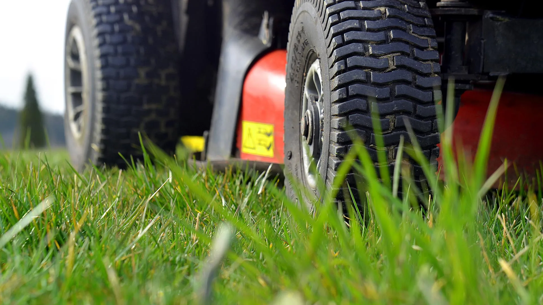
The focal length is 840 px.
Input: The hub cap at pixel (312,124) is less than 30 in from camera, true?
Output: no
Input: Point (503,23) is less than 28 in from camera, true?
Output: no
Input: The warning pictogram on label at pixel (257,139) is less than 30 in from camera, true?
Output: no
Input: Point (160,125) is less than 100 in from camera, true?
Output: yes
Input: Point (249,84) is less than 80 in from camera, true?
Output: yes
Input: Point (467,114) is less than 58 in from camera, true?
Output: yes
